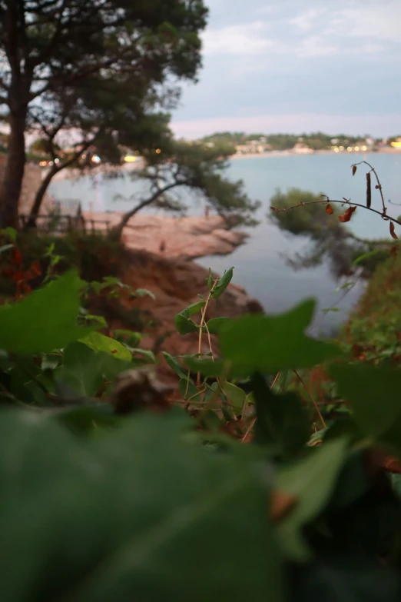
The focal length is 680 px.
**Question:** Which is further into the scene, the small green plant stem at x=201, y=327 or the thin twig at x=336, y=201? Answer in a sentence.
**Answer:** It's the thin twig.

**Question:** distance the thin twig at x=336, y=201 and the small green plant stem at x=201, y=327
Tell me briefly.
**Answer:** roughly 0.261 m

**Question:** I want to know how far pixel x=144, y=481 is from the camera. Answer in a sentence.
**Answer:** The camera is 0.646 m from pixel x=144, y=481.

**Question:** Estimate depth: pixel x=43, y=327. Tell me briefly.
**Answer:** Approximately 0.671 m.

